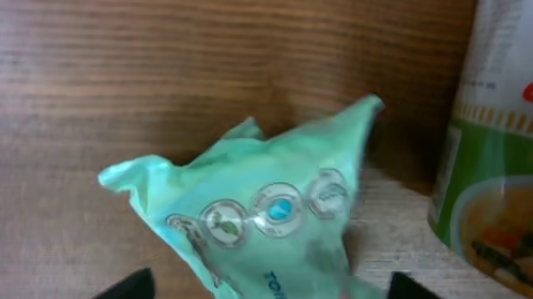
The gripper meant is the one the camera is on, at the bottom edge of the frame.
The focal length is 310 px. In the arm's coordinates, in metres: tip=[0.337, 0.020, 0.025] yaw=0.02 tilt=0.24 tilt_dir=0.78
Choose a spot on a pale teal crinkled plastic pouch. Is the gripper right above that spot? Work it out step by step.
Pale teal crinkled plastic pouch: pixel (273, 230)
Where the gripper would land: (267, 276)
Gap right in the image ≈ 0.002 m
Gap up in the image ≈ 0.017 m
Image right, in the arm's axes = (cos(yaw), sin(yaw)) = (cos(0.02), sin(0.02)) = (1.000, 0.020)
Image up, in the arm's axes = (-sin(yaw), cos(yaw)) = (-0.020, 1.000)
Move = gap right · image right + gap up · image up = 0.002 · (1.000, 0.020) + 0.017 · (-0.020, 1.000) = (0.002, 0.017) m
Goal = tip + move = (0.337, 0.020) + (0.002, 0.017) = (0.339, 0.037) m
Length of the move = √(0.002² + 0.017²) = 0.017 m
Lined up (within 0.02 m)? 0.017 < 0.02, so yes
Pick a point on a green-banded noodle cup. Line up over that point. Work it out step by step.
Green-banded noodle cup: pixel (517, 164)
Where the gripper would land: (267, 276)
Gap right in the image ≈ 0.062 m
Gap up in the image ≈ 0.040 m
Image right, in the arm's axes = (cos(yaw), sin(yaw)) = (cos(0.02), sin(0.02)) = (1.000, 0.020)
Image up, in the arm's axes = (-sin(yaw), cos(yaw)) = (-0.020, 1.000)
Move = gap right · image right + gap up · image up = 0.062 · (1.000, 0.020) + 0.040 · (-0.020, 1.000) = (0.061, 0.041) m
Goal = tip + move = (0.337, 0.020) + (0.061, 0.041) = (0.398, 0.061) m
Length of the move = √(0.061² + 0.041²) = 0.073 m
Lined up before moving (within 0.02 m)? 0.073 ≥ 0.02, so no
